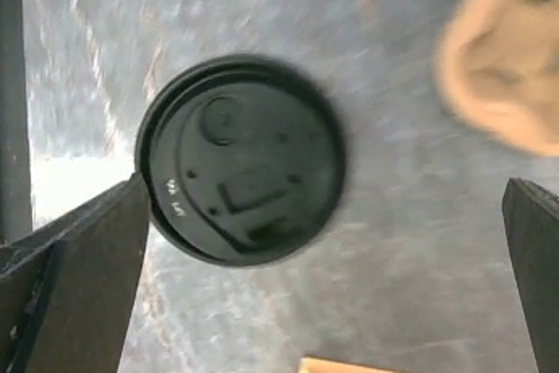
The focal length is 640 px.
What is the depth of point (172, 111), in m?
0.246
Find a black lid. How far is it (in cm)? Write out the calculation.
Position in the image: (242, 138)
Endpoints: (213, 61), (273, 260)
Apparent size = √((273 − 213)² + (260 − 61)²) = 208 px
Physical size ≈ 8.3 cm
Distance from the camera = focal length × physical size / apparent size = 640 × 8.3 / 208 = 25.5 cm
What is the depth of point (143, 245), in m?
0.145
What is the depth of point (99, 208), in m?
0.123
